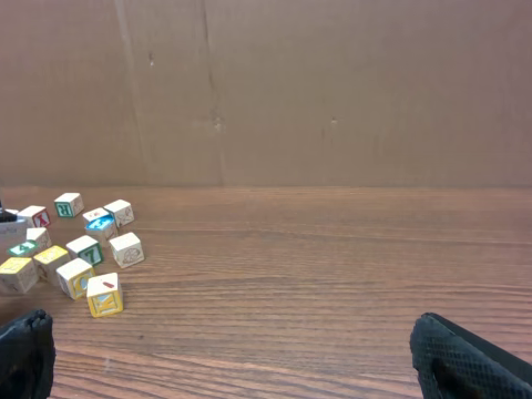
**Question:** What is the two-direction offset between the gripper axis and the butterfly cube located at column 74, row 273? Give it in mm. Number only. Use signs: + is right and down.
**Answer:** (-184, 168)

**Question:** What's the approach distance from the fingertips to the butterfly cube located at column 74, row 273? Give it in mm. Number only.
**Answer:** 252

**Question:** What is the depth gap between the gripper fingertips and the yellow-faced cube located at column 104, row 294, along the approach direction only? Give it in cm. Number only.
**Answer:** 21.7

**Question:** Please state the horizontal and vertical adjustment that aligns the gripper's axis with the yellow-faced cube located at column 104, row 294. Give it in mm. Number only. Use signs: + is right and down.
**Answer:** (-139, 168)

